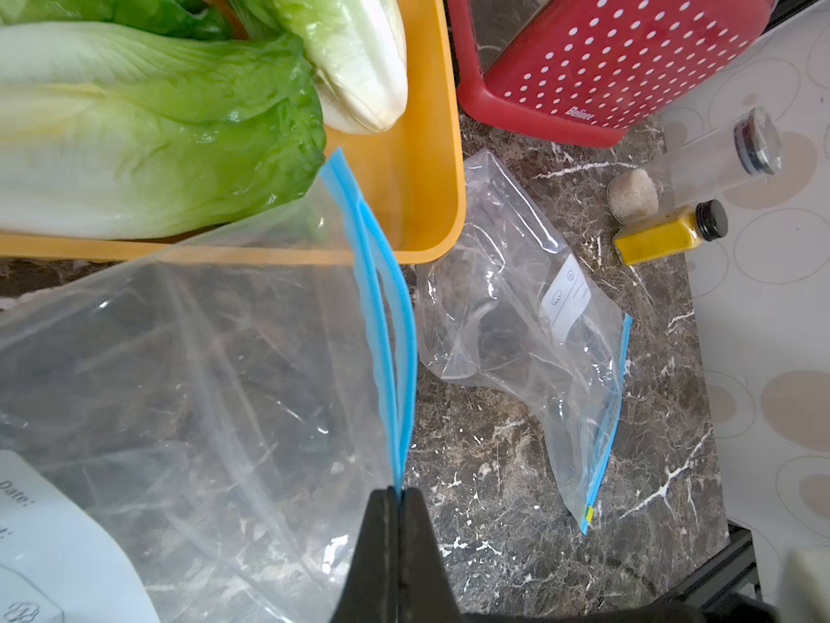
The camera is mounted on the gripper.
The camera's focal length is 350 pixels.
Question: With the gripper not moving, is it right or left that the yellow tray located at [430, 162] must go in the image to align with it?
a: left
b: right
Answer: a: left

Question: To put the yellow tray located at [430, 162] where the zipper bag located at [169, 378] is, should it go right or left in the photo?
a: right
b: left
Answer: b: left

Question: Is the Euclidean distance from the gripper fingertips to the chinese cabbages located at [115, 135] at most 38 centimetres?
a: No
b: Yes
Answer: b: Yes

